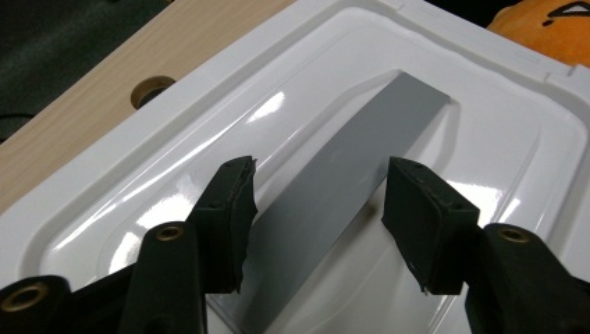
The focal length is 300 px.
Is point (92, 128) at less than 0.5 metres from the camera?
Yep
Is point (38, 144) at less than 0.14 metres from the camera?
Nope
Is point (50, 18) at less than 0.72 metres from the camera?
Nope
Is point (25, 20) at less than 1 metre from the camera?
Nope
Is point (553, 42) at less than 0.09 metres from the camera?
Nope
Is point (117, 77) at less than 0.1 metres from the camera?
Nope
